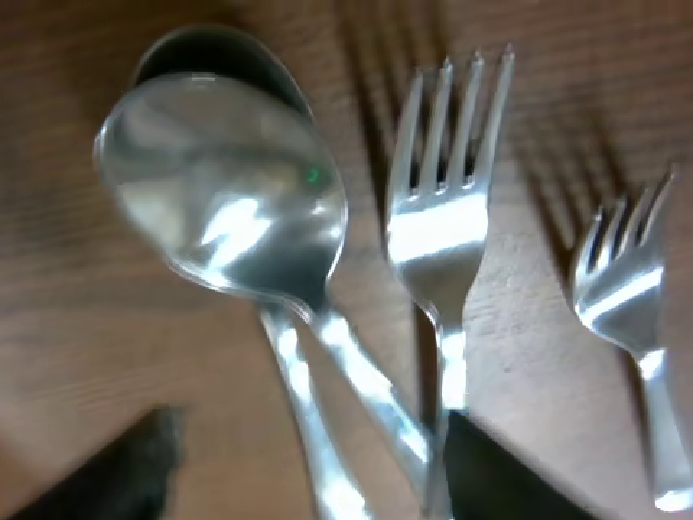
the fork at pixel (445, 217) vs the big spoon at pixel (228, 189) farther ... fork
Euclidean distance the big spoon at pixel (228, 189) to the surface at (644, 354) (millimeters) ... 151
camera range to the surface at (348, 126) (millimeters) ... 108
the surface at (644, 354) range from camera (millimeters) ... 164
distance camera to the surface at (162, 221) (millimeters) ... 82
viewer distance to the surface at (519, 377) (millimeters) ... 162
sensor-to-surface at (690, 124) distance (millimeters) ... 124
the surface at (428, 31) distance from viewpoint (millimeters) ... 100
